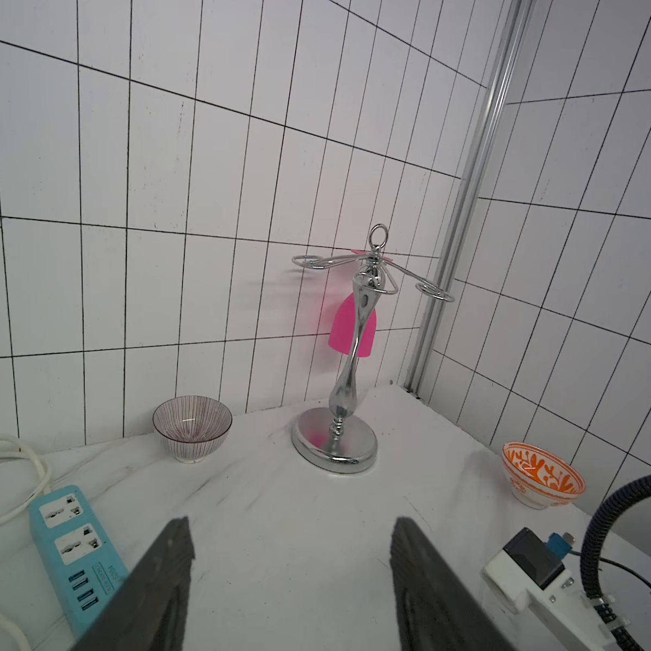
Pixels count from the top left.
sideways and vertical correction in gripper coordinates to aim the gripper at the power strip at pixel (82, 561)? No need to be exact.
Move 0.18 meters left and 0.24 meters down.
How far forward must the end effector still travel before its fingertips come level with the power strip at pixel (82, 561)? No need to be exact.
0.15 meters ahead.
